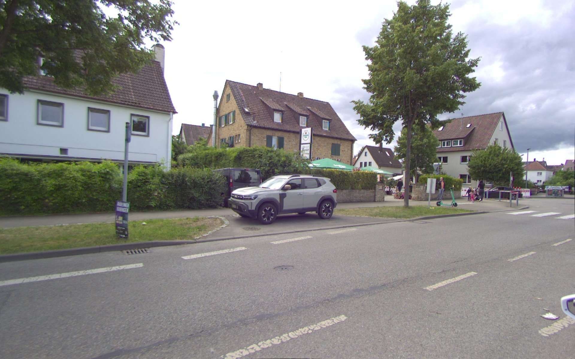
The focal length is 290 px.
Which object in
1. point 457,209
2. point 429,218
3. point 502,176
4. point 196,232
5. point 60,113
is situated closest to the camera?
point 196,232

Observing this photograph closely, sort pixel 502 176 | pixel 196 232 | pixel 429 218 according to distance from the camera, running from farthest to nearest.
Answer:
pixel 502 176 > pixel 429 218 > pixel 196 232

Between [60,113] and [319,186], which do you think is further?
[60,113]

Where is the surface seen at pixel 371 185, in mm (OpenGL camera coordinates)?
(5654, -266, -20469)

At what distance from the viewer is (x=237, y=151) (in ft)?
59.8

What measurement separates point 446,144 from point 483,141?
225 inches

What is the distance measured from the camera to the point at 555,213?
1462 centimetres

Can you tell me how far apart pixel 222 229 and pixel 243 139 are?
22.3 meters

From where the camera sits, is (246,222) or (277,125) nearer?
(246,222)

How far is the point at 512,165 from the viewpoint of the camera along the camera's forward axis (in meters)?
39.6

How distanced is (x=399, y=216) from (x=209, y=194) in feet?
27.4

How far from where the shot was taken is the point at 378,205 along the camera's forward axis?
1560 cm

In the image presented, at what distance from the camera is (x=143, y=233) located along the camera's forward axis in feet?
23.9

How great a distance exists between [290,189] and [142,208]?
6.16 metres

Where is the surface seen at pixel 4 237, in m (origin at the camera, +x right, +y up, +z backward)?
(-6.20, -1.17, -6.42)

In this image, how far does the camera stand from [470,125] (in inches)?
1958

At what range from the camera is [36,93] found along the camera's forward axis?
17497 mm

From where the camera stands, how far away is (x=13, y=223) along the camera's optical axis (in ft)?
27.0

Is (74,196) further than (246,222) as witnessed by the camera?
Yes

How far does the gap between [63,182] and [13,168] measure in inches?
55.1

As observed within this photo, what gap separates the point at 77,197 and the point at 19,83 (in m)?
4.09

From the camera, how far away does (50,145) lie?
1799 cm

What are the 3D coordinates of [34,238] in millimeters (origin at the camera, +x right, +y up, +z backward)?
(-5518, -1185, -6373)
